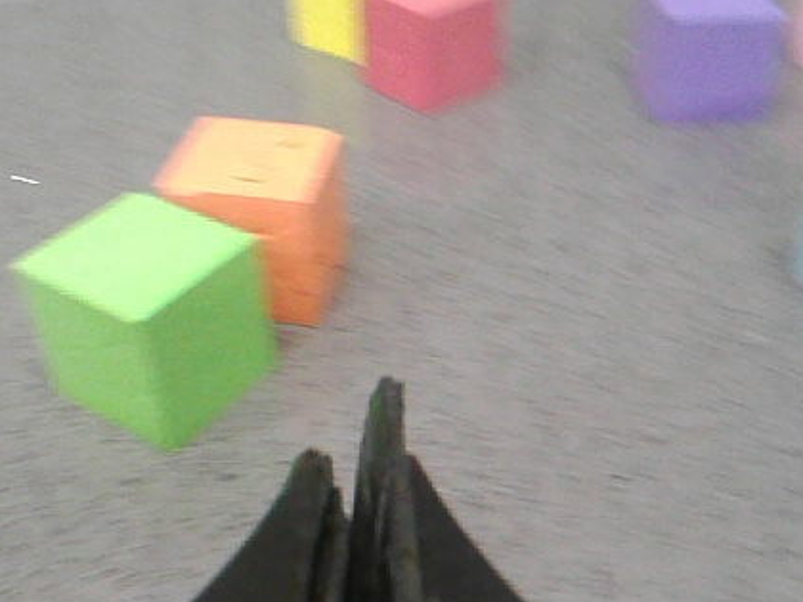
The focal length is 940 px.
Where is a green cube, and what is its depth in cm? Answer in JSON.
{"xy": [146, 297], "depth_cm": 31.1}
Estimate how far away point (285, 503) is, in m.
0.11
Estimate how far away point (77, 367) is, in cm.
34.3
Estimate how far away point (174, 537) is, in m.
0.31
